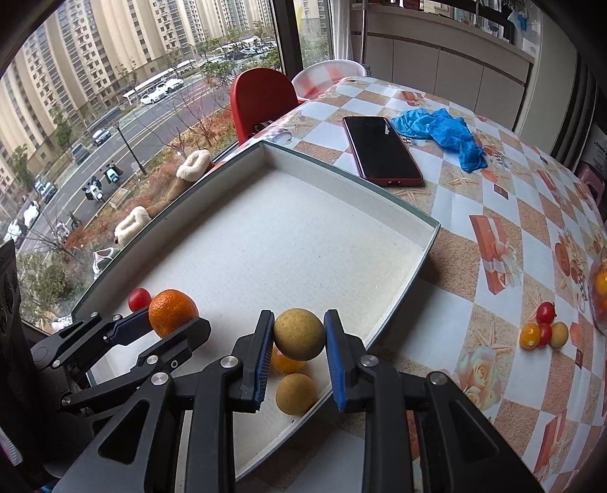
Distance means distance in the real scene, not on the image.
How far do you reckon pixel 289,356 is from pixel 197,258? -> 5.5 inches
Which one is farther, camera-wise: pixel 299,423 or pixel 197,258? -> Pixel 197,258
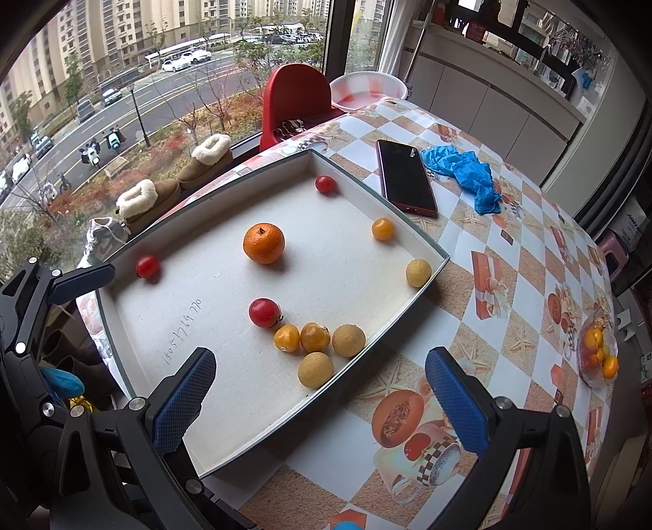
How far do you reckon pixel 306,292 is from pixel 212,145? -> 33.4 inches
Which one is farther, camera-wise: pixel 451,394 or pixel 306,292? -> Pixel 306,292
